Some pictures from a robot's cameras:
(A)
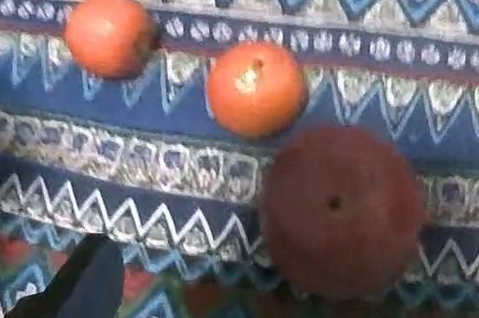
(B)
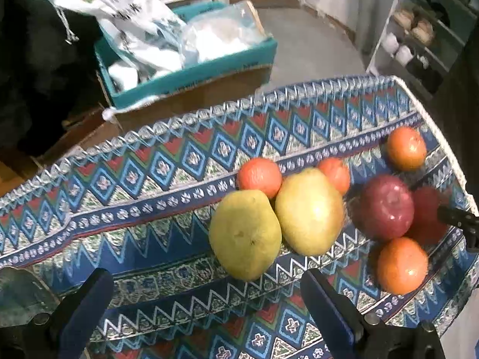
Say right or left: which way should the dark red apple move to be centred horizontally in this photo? left
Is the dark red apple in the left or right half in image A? right
